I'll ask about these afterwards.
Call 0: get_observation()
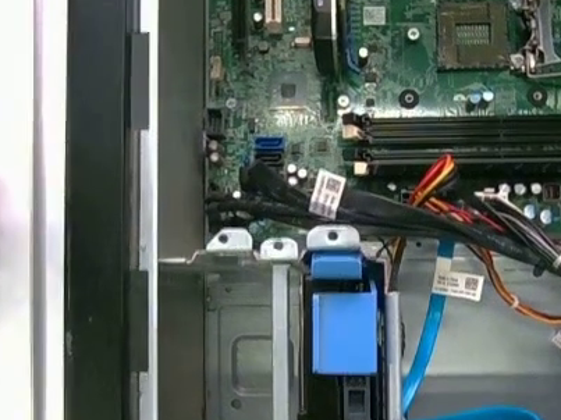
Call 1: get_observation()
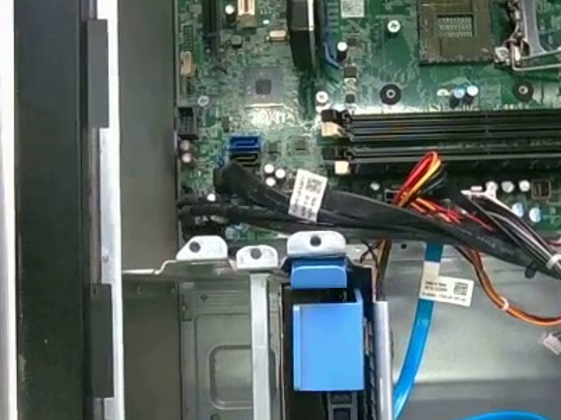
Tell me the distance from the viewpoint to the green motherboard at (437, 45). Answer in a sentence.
Looking through the camera, the green motherboard at (437, 45) is about 12.4 inches away.
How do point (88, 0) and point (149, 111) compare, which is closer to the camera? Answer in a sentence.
Between point (88, 0) and point (149, 111), the lens is nearest to point (88, 0).
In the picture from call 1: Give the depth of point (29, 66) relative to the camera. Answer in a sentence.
Point (29, 66) appears at a camera distance of 6.3 inches.
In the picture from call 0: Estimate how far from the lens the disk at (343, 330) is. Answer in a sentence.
The disk at (343, 330) has a depth from the camera of 6.9 inches.
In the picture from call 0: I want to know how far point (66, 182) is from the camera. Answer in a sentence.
Point (66, 182) has a depth from the camera of 6.9 inches.
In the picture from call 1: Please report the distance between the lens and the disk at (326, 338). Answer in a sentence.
Along the camera's viewing axis, the disk at (326, 338) is 6.4 inches out.
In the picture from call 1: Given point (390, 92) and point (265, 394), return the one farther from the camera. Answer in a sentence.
In terms of distance to the camera, between point (390, 92) and point (265, 394) the larger belongs to point (390, 92).
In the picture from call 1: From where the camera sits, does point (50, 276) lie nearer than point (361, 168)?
Yes.
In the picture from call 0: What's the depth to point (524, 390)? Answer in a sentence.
Point (524, 390) appears at a camera distance of 12.3 inches.
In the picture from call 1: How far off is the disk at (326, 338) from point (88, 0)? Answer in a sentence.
The 3D distance between point (88, 0) and the disk at (326, 338) comes to 4.7 inches.
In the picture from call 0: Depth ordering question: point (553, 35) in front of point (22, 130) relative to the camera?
Yes.
